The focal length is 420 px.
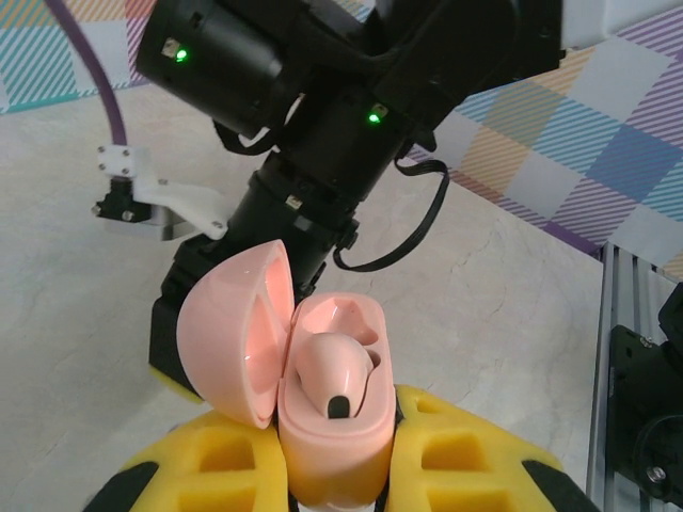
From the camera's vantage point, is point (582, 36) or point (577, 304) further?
point (577, 304)

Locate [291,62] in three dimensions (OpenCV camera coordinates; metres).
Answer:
(-0.019, -0.084, 0.179)

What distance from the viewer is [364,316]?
9.4 centimetres

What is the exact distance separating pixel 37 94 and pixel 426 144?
0.555 m

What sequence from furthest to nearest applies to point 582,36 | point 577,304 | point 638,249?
point 638,249
point 577,304
point 582,36

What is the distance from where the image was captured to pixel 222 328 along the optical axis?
6.4cm

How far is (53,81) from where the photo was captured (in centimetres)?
54.3

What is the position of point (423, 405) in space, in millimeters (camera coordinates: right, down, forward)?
(16, 28, 78)

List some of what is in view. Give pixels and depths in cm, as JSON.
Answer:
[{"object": "lid", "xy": [237, 334], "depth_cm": 6.3}, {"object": "pink charging case", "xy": [333, 432], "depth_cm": 6.3}]

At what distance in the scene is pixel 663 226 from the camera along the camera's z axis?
2.030ft

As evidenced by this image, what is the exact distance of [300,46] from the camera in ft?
0.578

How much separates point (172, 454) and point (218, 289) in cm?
2.6

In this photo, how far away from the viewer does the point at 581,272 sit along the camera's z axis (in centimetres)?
57.5

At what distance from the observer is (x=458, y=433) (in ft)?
0.224

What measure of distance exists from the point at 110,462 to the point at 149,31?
25.0 centimetres

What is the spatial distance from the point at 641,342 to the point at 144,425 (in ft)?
1.727

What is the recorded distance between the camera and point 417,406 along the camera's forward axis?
79mm

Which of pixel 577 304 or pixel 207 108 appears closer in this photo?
pixel 207 108
